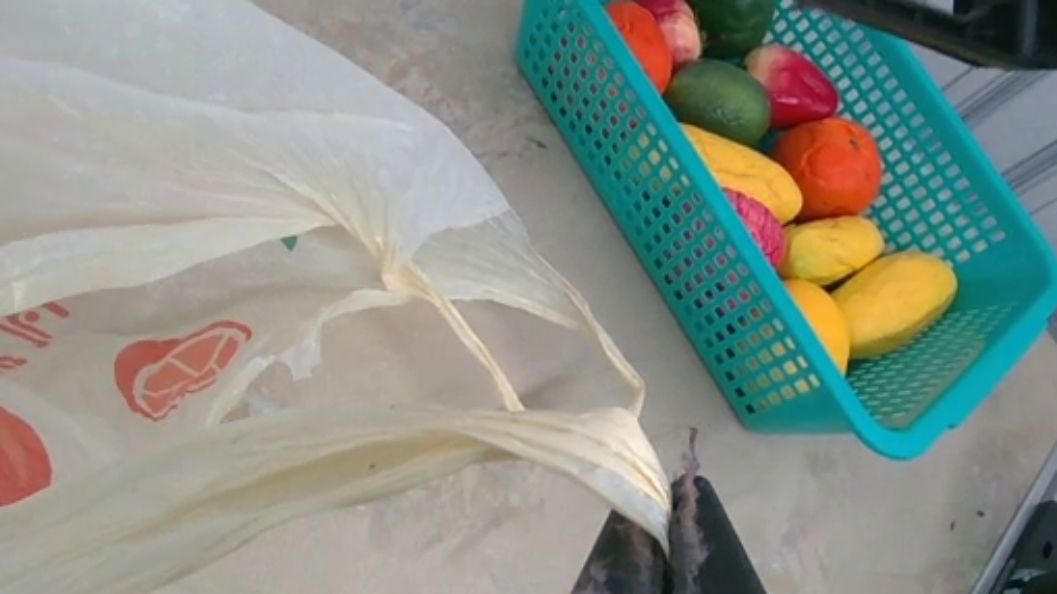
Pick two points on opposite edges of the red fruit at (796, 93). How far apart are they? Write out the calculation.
Real span ≈ 5.7 cm
Opposite edges: (777, 46), (809, 122)
Apparent span = √((809 − 777)² + (122 − 46)²) = 82 px
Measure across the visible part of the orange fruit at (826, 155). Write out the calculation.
Real span ≈ 6.7 cm
Opposite edges: (815, 120), (846, 215)
Apparent span = √((846 − 815)² + (215 − 120)²) = 100 px
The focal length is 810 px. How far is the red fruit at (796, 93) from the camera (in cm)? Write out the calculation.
Depth = focal length × real span / apparent span = 810 × 5.7 / 82 = 56.3 cm
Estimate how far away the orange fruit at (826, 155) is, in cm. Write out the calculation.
Depth = focal length × real span / apparent span = 810 × 6.7 / 100 = 54.3 cm
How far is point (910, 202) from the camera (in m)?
0.575
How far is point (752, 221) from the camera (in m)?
0.452
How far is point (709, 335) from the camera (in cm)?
44.1
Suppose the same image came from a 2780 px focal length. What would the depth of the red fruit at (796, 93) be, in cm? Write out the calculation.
Depth = focal length × real span / apparent span = 2780 × 5.7 / 82 = 193.2 cm
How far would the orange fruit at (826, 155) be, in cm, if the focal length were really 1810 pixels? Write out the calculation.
Depth = focal length × real span / apparent span = 1810 × 6.7 / 100 = 121.3 cm
